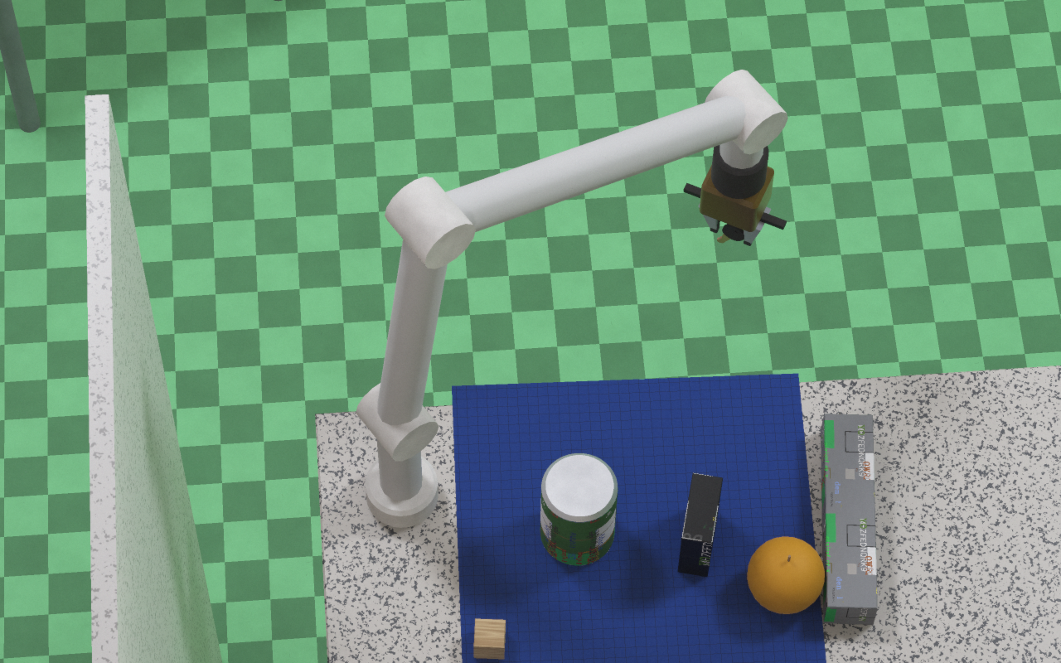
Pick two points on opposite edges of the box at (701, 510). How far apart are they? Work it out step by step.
Real size ≈ 10.1 cm
Edge pixels: (691, 573), (708, 476)
Size in pixels = √((708 − 691)² + (573 − 476)²) = 98 px
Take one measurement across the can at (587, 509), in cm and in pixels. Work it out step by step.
Real size ≈ 7.3 cm
Edge pixels: (540, 509), (616, 509)
Size in pixels = 616 − 540 = 76 px
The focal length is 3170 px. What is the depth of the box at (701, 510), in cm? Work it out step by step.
Distance = focal length × real size ÷ size in pixels = 3170 × 10.1 ÷ 98 = 326.7 cm
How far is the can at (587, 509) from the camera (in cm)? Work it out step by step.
Distance = focal length × real size ÷ size in pixels = 3170 × 7.3 ÷ 76 = 304.5 cm
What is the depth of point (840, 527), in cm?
311.5
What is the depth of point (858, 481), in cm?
314.0
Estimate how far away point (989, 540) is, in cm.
315.5
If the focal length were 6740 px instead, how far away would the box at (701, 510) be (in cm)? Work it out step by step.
Distance = focal length × real size ÷ size in pixels = 6740 × 10.1 ÷ 98 = 694.6 cm
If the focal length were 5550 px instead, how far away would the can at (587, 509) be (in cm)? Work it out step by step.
Distance = focal length × real size ÷ size in pixels = 5550 × 7.3 ÷ 76 = 533.1 cm
